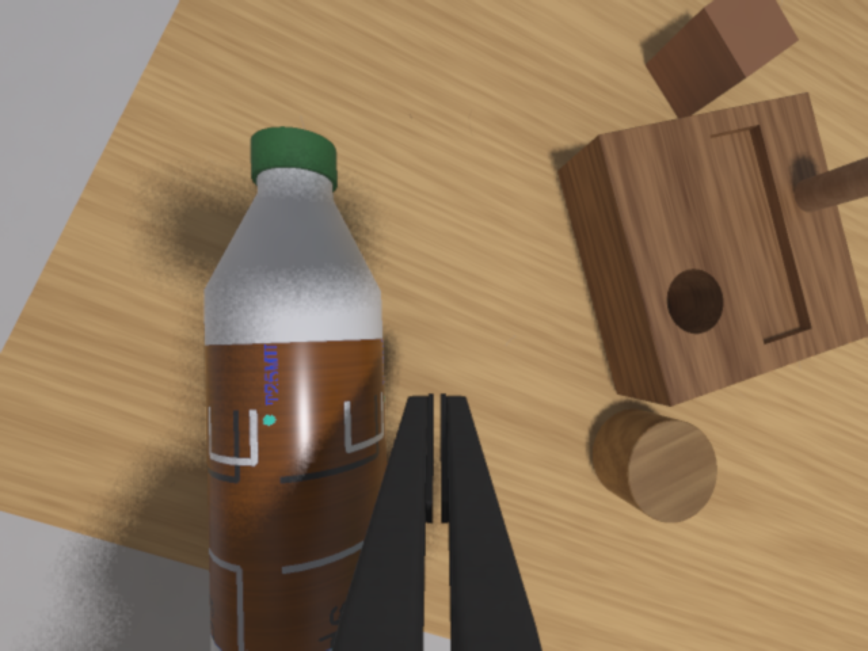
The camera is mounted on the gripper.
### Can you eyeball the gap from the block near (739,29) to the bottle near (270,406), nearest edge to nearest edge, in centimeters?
17 cm

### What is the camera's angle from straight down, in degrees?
10 deg

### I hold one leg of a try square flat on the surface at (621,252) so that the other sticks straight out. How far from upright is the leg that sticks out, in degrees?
90 deg

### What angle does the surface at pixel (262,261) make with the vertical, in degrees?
62 deg

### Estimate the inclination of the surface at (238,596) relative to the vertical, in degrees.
61 deg

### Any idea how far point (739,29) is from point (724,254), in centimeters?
10 cm

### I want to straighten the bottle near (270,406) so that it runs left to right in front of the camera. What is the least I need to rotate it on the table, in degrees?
88 deg

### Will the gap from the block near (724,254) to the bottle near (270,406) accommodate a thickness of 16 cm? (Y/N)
N

